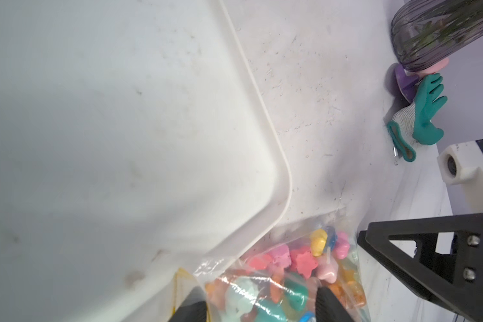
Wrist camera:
Seen from the gripper's frame, the fingertips reach the white tray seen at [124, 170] by moving 0.08 metres to the left, 0.04 metres up and 0.04 metres forward.
From the lens, the ziploc bag seen at [261, 295] is about 0.15 metres away.
